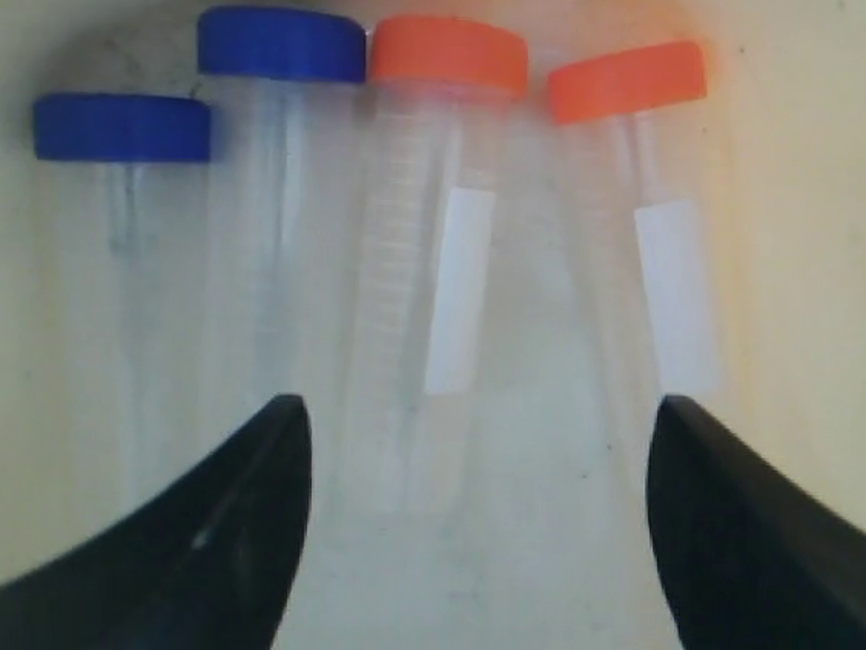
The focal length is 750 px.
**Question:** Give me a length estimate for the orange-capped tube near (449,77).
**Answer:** 0.12 meters

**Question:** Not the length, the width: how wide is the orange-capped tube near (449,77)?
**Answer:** 0.03 meters

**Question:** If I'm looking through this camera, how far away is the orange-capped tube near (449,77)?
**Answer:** 0.16 meters

